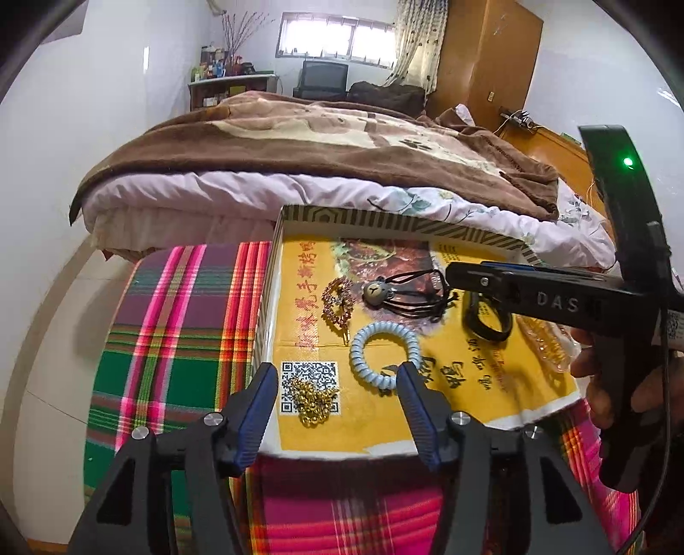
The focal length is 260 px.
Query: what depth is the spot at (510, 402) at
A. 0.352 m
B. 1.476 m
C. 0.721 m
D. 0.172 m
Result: D
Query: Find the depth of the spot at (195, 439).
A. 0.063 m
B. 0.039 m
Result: A
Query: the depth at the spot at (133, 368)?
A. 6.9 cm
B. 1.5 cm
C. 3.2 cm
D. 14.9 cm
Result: D
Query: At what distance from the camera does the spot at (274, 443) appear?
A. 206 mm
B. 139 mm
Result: B
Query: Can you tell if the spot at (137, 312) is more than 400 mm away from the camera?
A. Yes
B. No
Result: B
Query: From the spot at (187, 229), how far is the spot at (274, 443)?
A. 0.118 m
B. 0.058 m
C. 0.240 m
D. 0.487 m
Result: D
